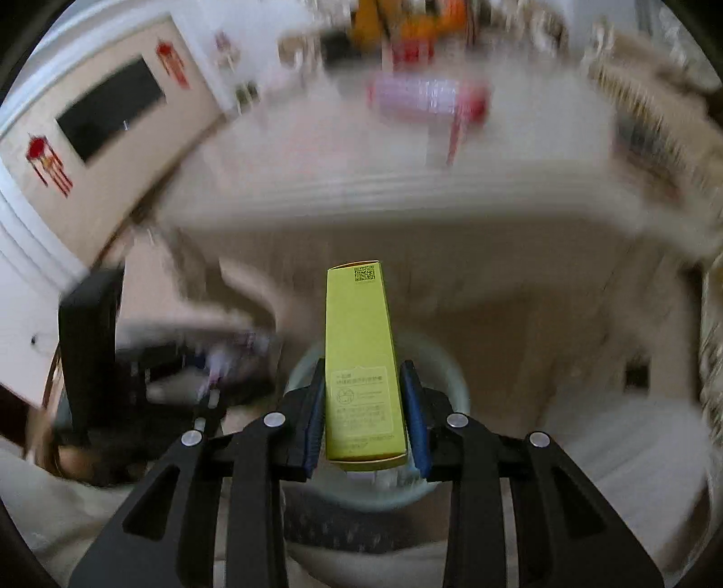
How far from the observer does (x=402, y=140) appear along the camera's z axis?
0.648ft

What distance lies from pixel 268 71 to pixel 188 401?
3.904 metres

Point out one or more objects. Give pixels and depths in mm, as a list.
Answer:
- yellow box (362, 362): 106 mm

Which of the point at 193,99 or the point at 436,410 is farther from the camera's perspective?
the point at 193,99

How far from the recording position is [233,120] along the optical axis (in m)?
0.464

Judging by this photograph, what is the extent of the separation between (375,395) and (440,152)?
0.554 feet

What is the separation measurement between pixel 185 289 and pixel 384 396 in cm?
51.1

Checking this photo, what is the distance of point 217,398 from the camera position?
15.7 centimetres

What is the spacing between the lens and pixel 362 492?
0.288 metres

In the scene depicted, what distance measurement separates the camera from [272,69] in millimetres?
2447

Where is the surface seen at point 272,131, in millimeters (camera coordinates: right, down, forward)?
(-126, -222, 308)

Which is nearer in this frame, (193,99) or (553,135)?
(553,135)

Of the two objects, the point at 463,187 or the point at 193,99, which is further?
the point at 193,99

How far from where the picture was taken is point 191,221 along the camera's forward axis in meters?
0.257

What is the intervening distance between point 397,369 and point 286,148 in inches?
10.07

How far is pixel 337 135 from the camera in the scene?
0.769ft

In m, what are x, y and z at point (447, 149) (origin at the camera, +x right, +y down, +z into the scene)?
(0.059, -0.109, 0.176)

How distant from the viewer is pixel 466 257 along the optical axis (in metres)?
0.223
